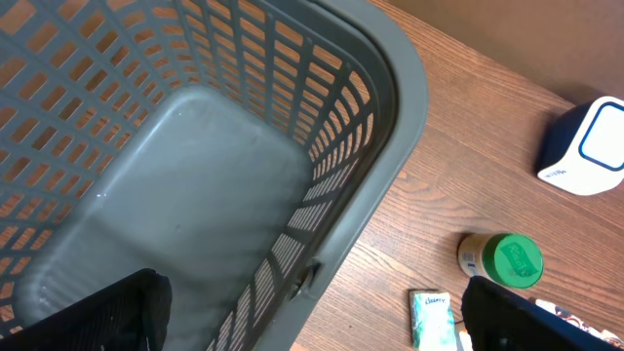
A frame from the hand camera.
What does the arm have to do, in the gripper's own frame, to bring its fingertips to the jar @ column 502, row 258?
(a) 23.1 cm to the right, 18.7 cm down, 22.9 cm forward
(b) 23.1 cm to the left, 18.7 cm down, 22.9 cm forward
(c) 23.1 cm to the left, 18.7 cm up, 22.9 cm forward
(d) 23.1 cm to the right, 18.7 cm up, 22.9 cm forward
a
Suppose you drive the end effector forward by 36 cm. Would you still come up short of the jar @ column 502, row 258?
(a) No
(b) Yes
a
